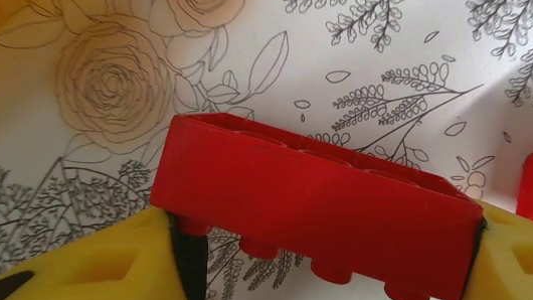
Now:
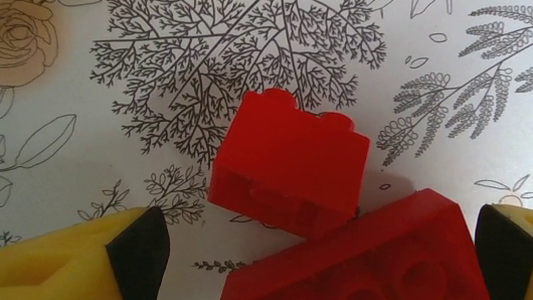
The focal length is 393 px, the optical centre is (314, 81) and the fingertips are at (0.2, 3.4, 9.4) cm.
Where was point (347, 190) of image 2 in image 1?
out of view
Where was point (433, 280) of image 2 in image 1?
out of view
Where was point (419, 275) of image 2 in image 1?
out of view
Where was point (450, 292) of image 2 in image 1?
out of view
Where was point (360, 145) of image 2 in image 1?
out of view
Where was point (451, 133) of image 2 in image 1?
[250, 285]
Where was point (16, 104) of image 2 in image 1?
out of view
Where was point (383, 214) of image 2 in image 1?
out of view
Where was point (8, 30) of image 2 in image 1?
out of view
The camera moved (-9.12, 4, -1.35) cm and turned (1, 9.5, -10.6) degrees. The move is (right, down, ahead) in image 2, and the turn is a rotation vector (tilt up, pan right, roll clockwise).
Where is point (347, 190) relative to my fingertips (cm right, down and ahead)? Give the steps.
Match in image 1: out of view, so can't triangulate
Depth by eye: about 8.9 cm
Right of the camera = (x - centre x) * depth / focal length = (347 - 314) * 8.9 / 393 = 0.7 cm
Down from the camera = (y - centre y) * depth / focal length = (190 - 81) * 8.9 / 393 = 2.5 cm
From the fingertips = (right, down, depth) - fingertips = (0.7, 2.5, 8.9) - (0.2, 3.4, 9.4) = (0.5, -0.9, -0.5) cm
Between the fingers? maybe
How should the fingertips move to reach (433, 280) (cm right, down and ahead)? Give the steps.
Match in image 1: out of view, so can't triangulate
Depth by eye: about 9.9 cm
Right of the camera = (x - centre x) * depth / focal length = (433 - 314) * 9.9 / 393 = 3.0 cm
Down from the camera = (y - centre y) * depth / focal length = (280 - 81) * 9.9 / 393 = 5.0 cm
From the fingertips = (right, down, depth) - fingertips = (3.0, 5.0, 9.9) - (0.2, 3.4, 9.4) = (2.8, 1.6, 0.5) cm
Between the fingers? maybe
